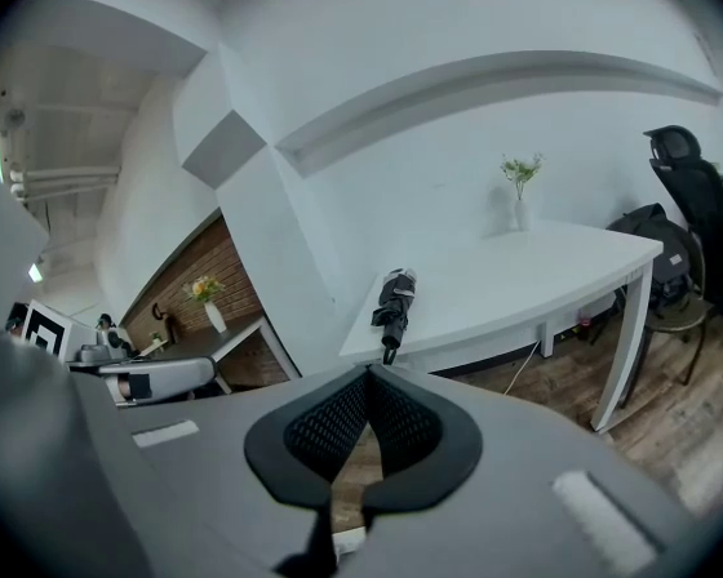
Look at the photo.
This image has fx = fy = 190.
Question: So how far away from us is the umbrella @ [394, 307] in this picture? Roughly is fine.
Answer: 40 cm

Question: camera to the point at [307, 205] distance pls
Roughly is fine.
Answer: 85 cm

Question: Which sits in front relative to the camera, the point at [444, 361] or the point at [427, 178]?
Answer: the point at [427, 178]

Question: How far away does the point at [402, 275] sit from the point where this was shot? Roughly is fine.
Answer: 50 cm

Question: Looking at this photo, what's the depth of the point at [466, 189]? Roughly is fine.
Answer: 72 cm

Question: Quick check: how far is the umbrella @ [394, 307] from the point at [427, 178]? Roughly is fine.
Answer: 66 cm

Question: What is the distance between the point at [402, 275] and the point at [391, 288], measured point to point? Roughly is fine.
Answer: 5 cm

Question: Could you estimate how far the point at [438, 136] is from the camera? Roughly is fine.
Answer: 66 cm

